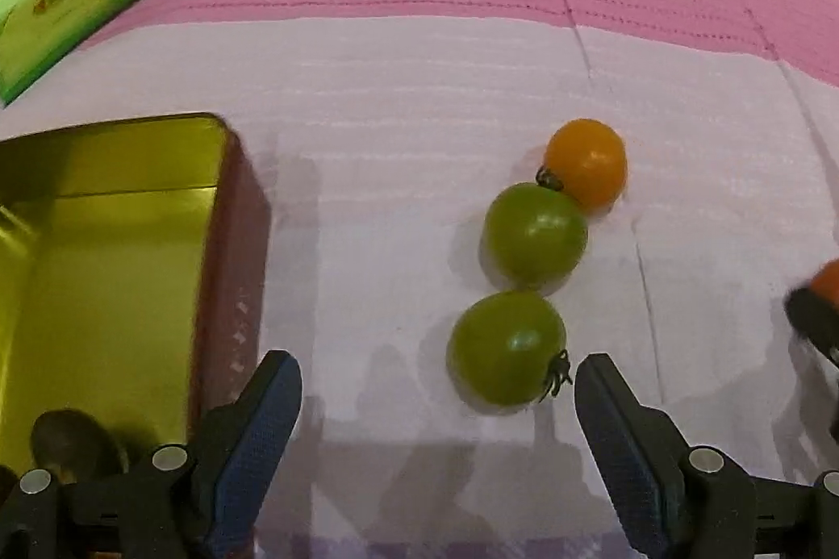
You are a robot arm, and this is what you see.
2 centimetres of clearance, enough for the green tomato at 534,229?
No.
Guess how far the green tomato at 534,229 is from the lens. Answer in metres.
0.157 metres.
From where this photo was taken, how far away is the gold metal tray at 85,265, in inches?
6.9 inches.
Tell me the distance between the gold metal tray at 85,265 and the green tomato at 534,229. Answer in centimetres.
18.4 centimetres.
